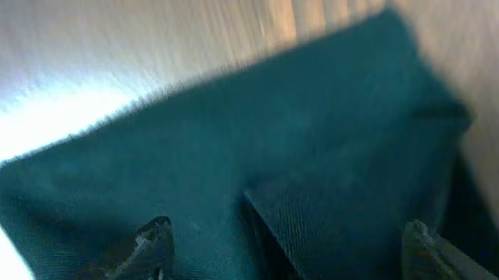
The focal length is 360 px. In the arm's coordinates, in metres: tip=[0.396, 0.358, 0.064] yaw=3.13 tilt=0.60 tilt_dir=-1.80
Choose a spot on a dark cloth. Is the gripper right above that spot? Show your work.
Dark cloth: pixel (289, 158)
Spot straight below the gripper: (267, 219)
Error right in the picture ≈ 0.010 m
Error up in the picture ≈ 0.026 m
Picture right, in the arm's axes = (cos(yaw), sin(yaw)) = (cos(3.13), sin(3.13)) = (-1.000, 0.012)
Picture up, in the arm's axes = (-sin(yaw), cos(yaw)) = (-0.012, -1.000)
Move = error right × picture right + error up × picture up = 0.010 × (-1.000, 0.012) + 0.026 × (-0.012, -1.000) = (-0.010, -0.026) m
New position = tip + move = (0.396, 0.358) + (-0.010, -0.026) = (0.386, 0.332) m
Length of the move = √((-0.010)² + (-0.026)²) = 0.028 m
Lined up (within 0.02 m)? 0.028 ≥ 0.02, so no
